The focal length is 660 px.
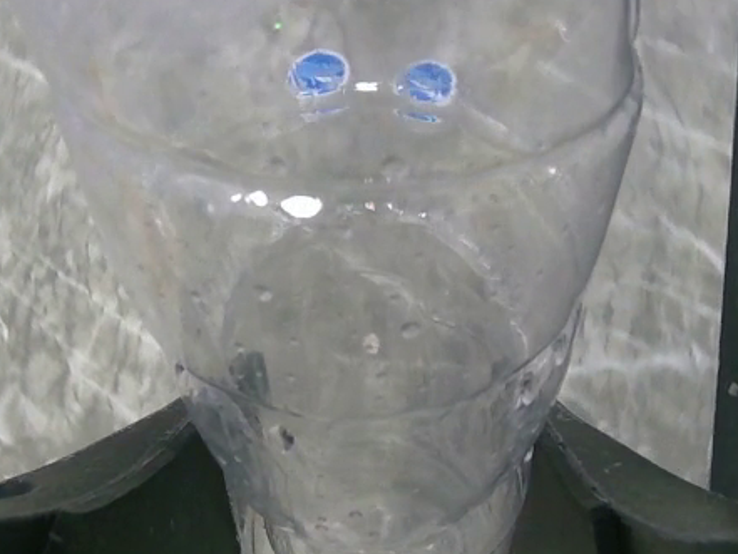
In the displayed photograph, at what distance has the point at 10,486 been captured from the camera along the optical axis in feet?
0.259

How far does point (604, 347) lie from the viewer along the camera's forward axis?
9.77 inches

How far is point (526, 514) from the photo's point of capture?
0.366 ft

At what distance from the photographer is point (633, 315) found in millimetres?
250

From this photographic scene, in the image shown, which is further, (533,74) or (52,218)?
(52,218)

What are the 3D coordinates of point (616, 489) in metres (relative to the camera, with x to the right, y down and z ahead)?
(0.030, 0.026, 0.077)

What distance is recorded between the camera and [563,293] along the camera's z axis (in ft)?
0.845

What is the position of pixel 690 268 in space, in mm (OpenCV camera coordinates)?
(128, -3, 253)

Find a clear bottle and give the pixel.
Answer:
(377, 313)

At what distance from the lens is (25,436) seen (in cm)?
28.2

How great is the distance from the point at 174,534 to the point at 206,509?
1.5 cm

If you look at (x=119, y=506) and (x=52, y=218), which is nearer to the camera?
(x=119, y=506)

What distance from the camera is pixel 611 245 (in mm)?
262

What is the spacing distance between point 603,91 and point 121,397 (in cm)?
24.6

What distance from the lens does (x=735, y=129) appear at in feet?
0.899

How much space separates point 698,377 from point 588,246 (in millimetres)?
66

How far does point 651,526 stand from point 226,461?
0.259ft

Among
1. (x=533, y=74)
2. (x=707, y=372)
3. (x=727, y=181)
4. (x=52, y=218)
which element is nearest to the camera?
(x=707, y=372)
